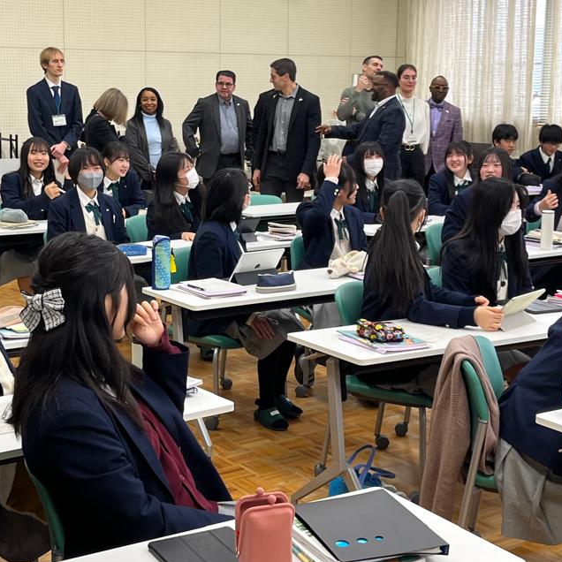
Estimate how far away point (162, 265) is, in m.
4.863
